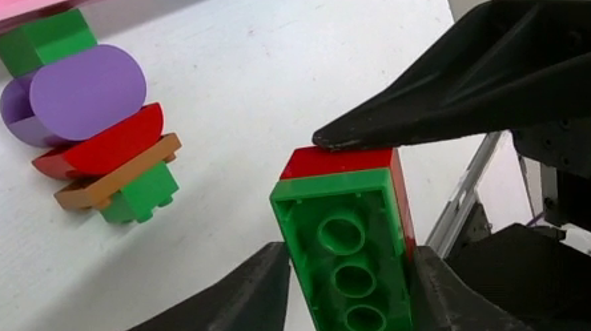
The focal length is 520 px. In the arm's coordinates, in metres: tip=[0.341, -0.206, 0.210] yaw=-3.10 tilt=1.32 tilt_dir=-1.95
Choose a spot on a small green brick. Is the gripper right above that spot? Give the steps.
Small green brick: pixel (153, 189)
Spot straight below the gripper: (348, 256)
Error right in the picture ≈ 0.046 m (measured in the arm's xy plane; from this camera angle, the point appears left of the landing spot)
Error up in the picture ≈ 0.048 m
Picture right, in the arm's axes = (cos(yaw), sin(yaw)) = (cos(-3.10), sin(-3.10)) = (-0.999, -0.042)
Picture up, in the arm's axes = (-sin(yaw), cos(yaw)) = (0.042, -0.999)
Move = error right · picture right + error up · picture up = 0.046 · (-0.999, -0.042) + 0.048 · (0.042, -0.999) = (-0.044, -0.050) m
Goal = tip + move = (0.341, -0.206) + (-0.044, -0.050) = (0.297, -0.256) m
Length of the move = √((-0.044)² + (-0.050)²) = 0.067 m
Lined up (within 0.02 m)? 0.067 ≥ 0.02, so no
